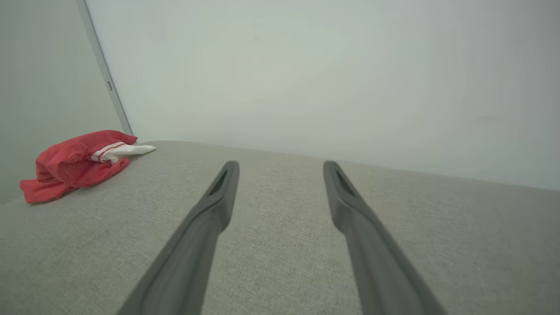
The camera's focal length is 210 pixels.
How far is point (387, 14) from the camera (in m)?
0.44
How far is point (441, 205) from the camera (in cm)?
29.5
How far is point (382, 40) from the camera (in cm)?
46.0
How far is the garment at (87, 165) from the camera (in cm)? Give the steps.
Physical size ~ 9.6 cm
Endpoints: (77, 137), (94, 185)
Size in the image = sqrt((94 - 77)**2 + (185 - 137)**2) = 51 px
Distance = focal length * physical size / size in the image = 210 * 9.6 / 51 = 39.5 cm
